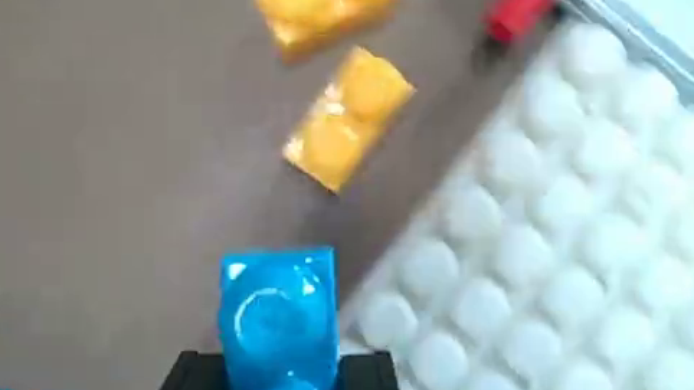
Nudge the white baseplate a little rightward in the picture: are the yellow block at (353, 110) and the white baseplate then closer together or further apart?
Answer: further apart
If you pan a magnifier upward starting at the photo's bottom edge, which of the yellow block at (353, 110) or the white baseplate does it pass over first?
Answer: the white baseplate
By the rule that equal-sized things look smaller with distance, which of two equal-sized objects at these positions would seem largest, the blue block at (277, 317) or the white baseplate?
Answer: the blue block
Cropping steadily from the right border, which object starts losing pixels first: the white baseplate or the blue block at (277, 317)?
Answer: the white baseplate
